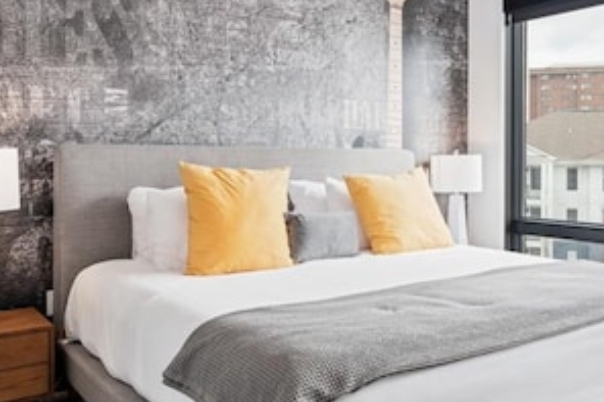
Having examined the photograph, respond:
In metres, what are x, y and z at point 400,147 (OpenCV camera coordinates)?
(0.72, -0.39, 4.67)

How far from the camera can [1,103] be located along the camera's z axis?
332 centimetres

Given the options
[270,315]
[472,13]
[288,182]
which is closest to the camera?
[270,315]

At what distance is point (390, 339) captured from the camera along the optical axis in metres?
1.85

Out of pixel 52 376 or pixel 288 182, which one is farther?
pixel 288 182

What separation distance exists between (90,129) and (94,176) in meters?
0.30

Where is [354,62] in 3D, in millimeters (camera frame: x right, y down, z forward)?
(364, -952, 4409)

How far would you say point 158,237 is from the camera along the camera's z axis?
323cm

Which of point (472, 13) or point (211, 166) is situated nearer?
point (211, 166)

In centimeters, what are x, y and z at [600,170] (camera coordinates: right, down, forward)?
(199, -20, 416)

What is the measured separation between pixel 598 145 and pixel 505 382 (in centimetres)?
282

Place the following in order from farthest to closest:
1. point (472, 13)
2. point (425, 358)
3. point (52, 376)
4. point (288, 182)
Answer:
point (472, 13)
point (288, 182)
point (52, 376)
point (425, 358)

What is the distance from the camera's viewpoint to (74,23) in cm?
346

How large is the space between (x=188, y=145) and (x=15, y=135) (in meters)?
0.85

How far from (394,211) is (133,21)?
1.76 meters

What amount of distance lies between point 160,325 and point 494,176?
314cm

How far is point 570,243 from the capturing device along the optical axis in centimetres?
438

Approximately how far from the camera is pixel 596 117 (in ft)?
13.7

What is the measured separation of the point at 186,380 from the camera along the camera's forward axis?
202 centimetres

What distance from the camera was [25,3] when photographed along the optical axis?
3342 millimetres

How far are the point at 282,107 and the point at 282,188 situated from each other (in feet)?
2.93

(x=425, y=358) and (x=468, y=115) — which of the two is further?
(x=468, y=115)

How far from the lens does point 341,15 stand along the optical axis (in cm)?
434
